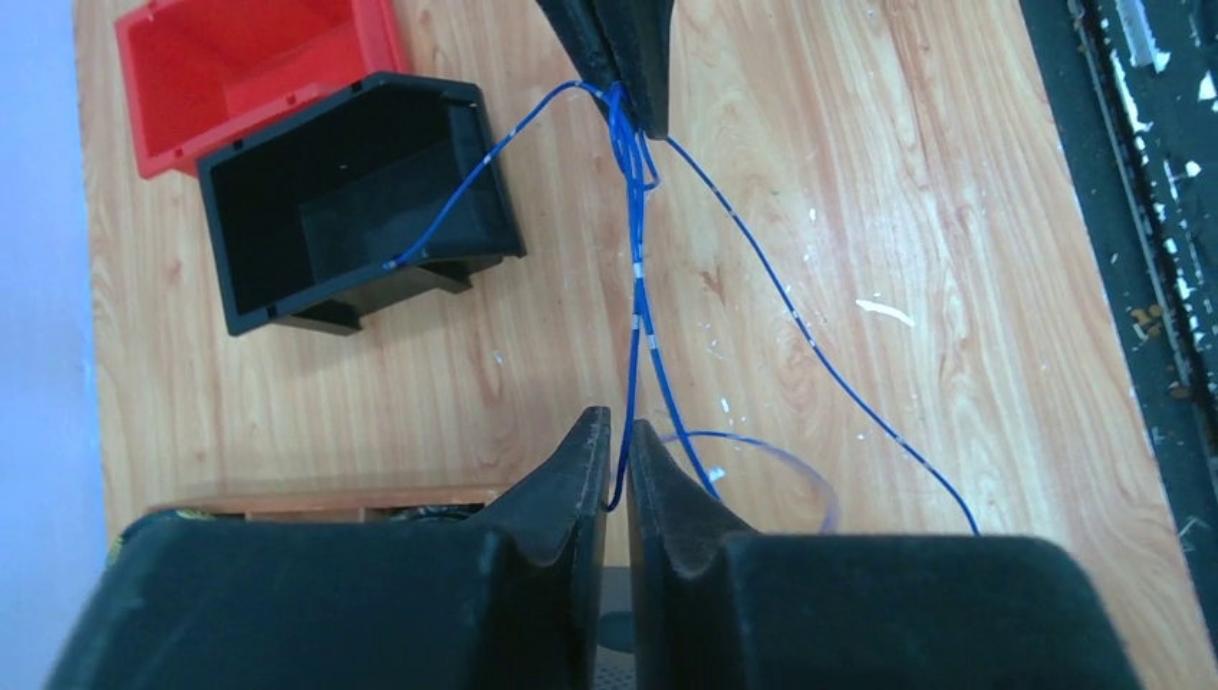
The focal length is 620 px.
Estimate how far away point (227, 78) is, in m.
0.49
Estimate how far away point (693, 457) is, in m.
0.37
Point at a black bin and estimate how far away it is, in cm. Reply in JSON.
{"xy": [328, 190], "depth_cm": 45.2}
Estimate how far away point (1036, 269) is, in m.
0.34
